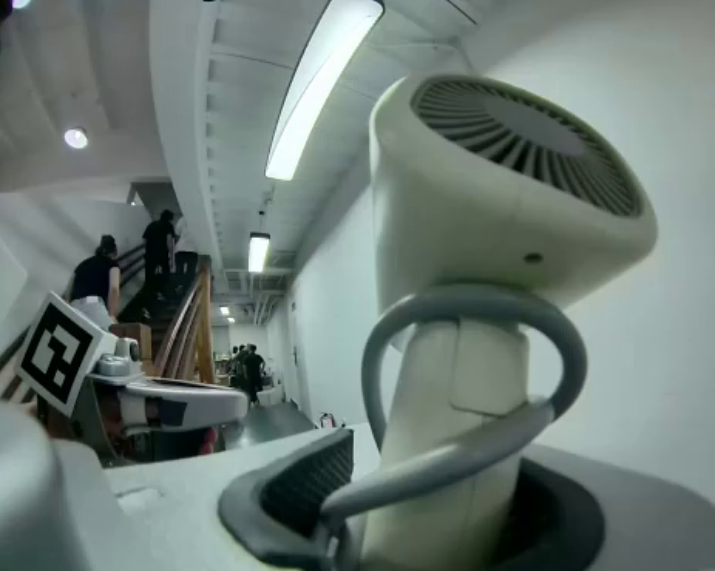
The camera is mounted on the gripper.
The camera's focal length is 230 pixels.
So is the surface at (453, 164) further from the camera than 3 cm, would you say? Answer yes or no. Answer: Yes.
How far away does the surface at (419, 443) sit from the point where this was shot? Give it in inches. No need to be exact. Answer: 2
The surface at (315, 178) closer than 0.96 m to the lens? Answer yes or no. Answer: No.
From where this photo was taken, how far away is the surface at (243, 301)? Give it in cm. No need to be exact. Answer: 464
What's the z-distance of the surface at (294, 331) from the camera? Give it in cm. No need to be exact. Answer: 409
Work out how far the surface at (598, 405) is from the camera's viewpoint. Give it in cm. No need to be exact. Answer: 35
